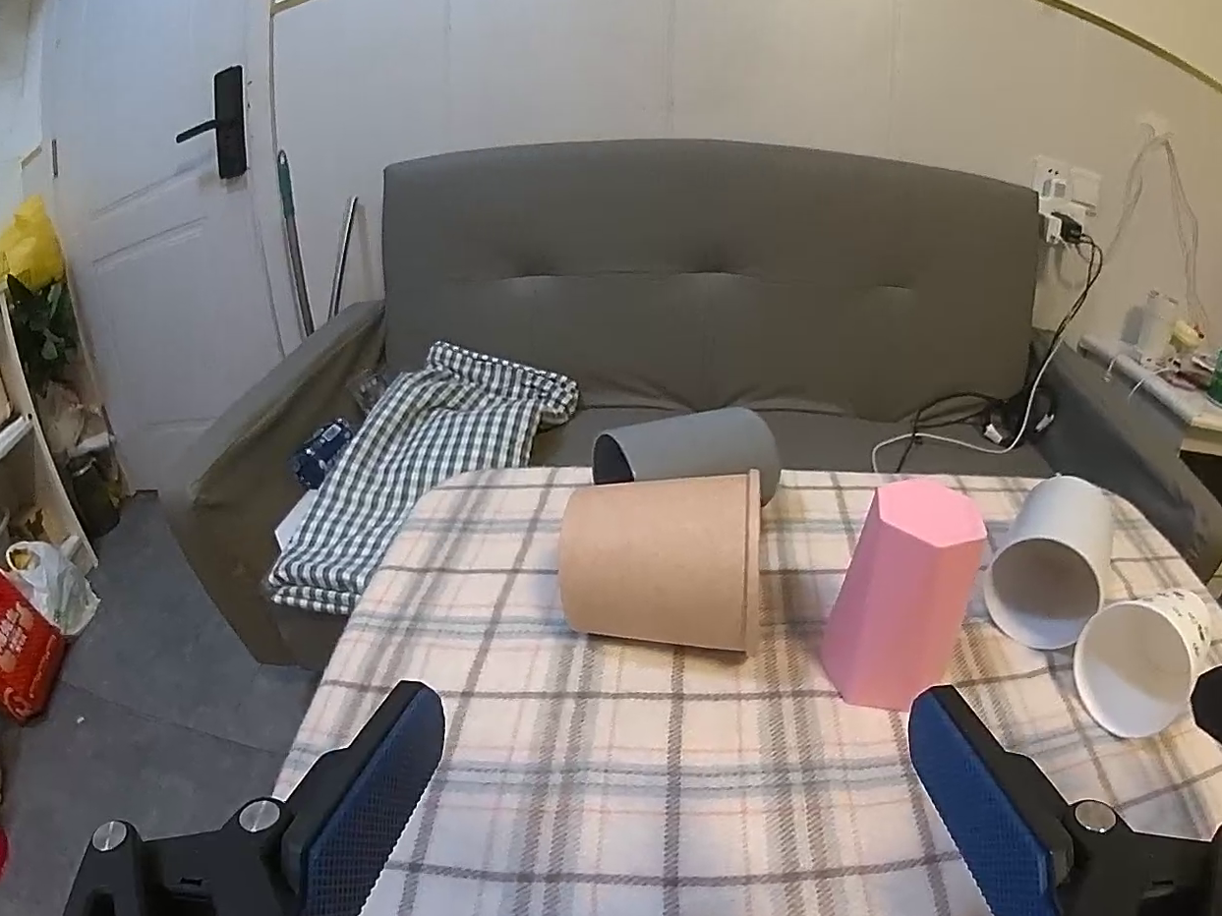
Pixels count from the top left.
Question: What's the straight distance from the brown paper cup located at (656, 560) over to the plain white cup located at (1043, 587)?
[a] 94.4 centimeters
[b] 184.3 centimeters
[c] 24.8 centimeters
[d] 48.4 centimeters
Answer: [c]

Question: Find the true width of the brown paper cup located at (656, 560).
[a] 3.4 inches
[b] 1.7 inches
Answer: [a]

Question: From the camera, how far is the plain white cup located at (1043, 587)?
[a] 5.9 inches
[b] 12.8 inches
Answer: [b]

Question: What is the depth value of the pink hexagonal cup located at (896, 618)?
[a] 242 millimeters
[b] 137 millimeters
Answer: [a]

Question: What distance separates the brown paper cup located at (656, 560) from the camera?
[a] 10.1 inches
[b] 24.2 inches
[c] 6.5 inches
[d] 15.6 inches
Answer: [a]

